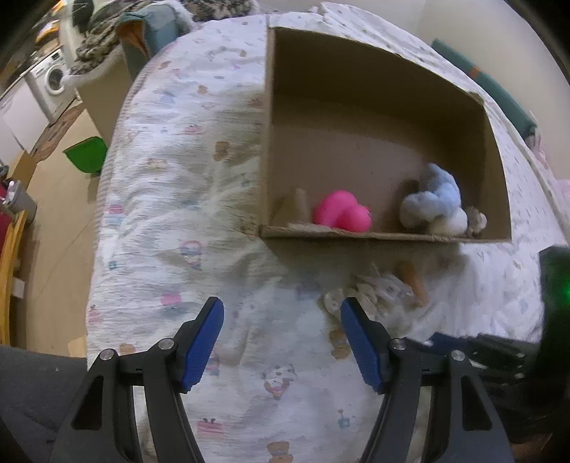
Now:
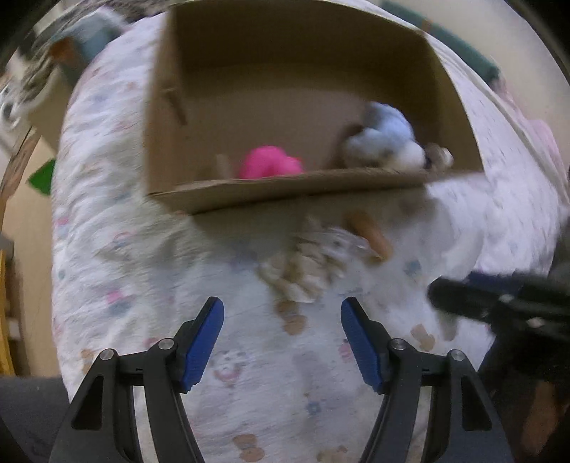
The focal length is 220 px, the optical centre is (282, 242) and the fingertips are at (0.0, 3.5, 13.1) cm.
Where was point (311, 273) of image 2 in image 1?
[367, 310]
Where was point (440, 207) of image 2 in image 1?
[468, 264]
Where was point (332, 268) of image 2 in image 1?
[381, 308]
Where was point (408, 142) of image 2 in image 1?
[457, 209]
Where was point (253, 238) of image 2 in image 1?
[321, 272]
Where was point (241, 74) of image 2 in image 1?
[320, 110]
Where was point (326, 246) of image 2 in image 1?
[381, 289]
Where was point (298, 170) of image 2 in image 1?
[368, 220]
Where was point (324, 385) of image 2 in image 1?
[356, 404]
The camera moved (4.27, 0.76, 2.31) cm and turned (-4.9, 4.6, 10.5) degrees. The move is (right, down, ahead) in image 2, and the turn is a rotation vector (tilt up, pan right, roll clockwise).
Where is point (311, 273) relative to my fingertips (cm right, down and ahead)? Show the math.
In image 1: (367, 310)
Lens distortion: too large to triangulate
Estimated depth ≈ 14.7 cm
Right of the camera = (x - centre x) · depth / focal length = (311 - 282) · 14.7 / 220 = 1.9 cm
Down from the camera = (y - centre y) · depth / focal length = (273 - 242) · 14.7 / 220 = 2.1 cm
Offset = (right, down, depth) - fingertips = (1.9, 2.1, 14.7) - (0.0, 3.5, 13.1) = (1.9, -1.4, 1.6) cm
If I closed now, would that point be between the fingertips? no
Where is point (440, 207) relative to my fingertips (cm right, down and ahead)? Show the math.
In image 1: (468, 264)
Lens distortion: too large to triangulate
Estimated depth ≈ 20.2 cm
Right of the camera ≈ 18.2 cm
Down from the camera ≈ -4.0 cm
Offset = (right, down, depth) - fingertips = (18.2, -4.0, 20.2) - (0.0, 3.5, 13.1) = (18.2, -7.5, 7.1) cm
If I closed now, would that point be between the fingertips? no
